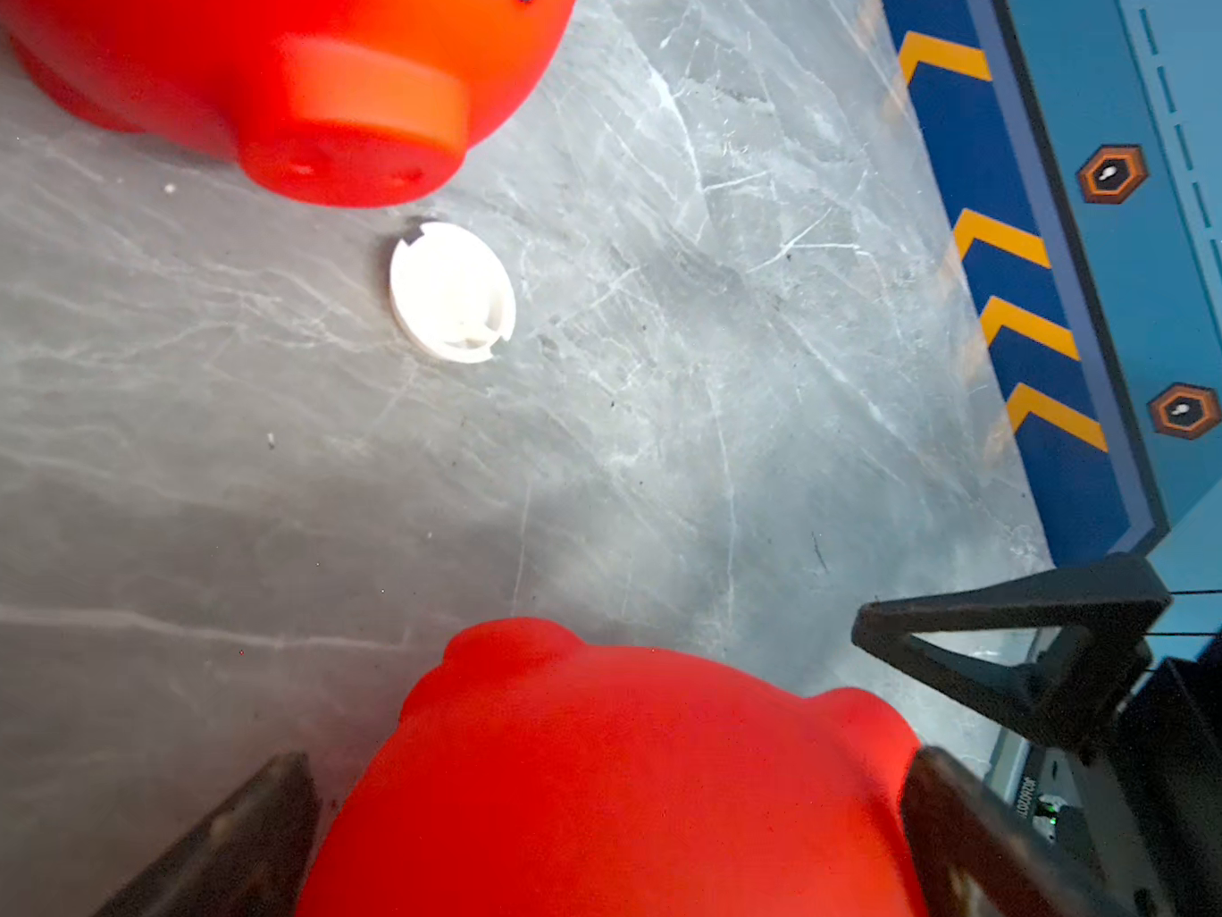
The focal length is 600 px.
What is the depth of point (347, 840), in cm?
7.8
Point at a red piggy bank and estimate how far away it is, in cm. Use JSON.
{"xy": [610, 816], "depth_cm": 7.3}
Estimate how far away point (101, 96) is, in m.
0.093
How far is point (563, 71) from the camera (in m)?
0.217
